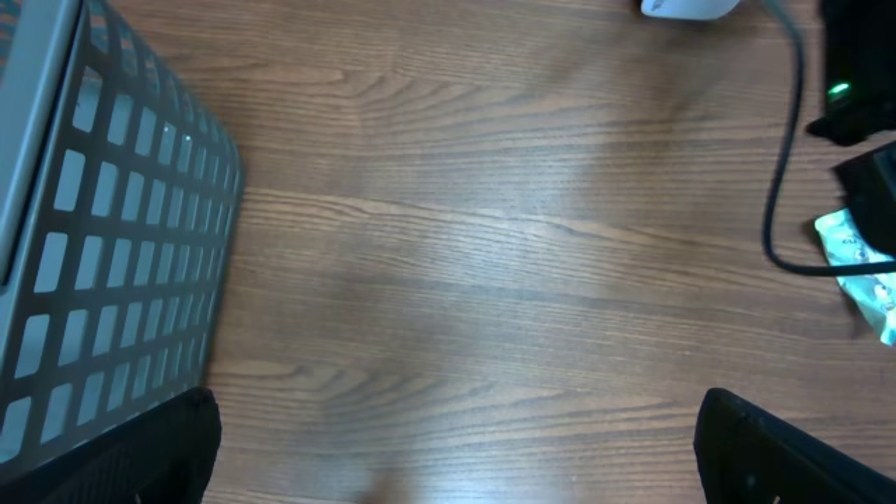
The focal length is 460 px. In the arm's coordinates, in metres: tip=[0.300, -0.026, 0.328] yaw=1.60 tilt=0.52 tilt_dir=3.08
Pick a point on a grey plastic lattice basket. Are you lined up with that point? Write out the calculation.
Grey plastic lattice basket: pixel (122, 177)
Where the gripper would land: (428, 311)
Gap right in the image ≈ -0.160 m
Gap up in the image ≈ 0.080 m
Image right, in the arm's axes = (cos(yaw), sin(yaw)) = (cos(1.60), sin(1.60)) = (-0.029, 1.000)
Image up, in the arm's axes = (-sin(yaw), cos(yaw)) = (-1.000, -0.029)
Move = gap right × image right + gap up × image up = -0.160 × (-0.029, 1.000) + 0.080 × (-1.000, -0.029) = (-0.075, -0.162) m
New position = tip + move = (0.300, -0.026) + (-0.075, -0.162) = (0.225, -0.188) m
Length of the move = √((-0.075)² + (-0.162)²) = 0.179 m
Lined up (within 0.02 m)? 0.179 ≥ 0.02, so no
